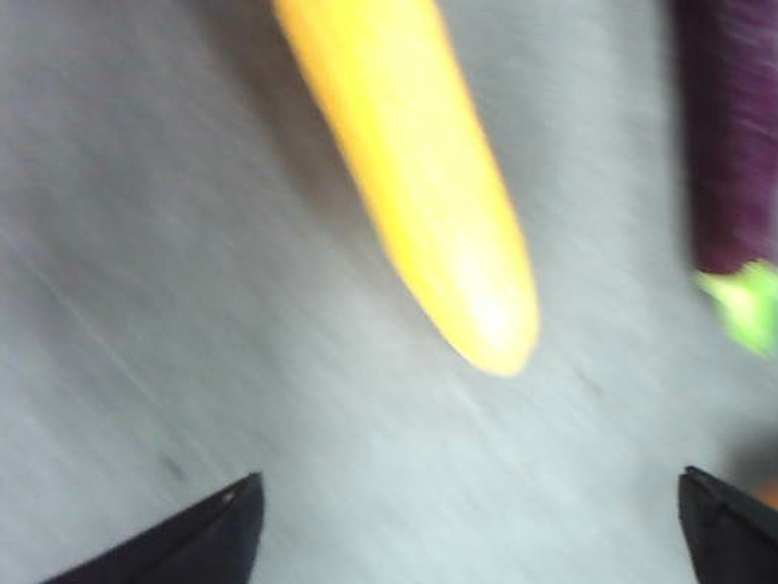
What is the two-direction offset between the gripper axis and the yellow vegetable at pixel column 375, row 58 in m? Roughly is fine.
Left by 0.03 m, up by 0.08 m
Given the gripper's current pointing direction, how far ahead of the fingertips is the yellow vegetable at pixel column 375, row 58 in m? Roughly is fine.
0.09 m
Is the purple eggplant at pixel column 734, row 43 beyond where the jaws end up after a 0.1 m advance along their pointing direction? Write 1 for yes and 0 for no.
1
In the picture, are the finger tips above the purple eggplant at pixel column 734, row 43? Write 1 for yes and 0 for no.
0
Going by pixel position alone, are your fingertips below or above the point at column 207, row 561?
Above
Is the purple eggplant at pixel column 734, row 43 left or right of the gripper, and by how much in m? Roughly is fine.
Right by 0.09 m
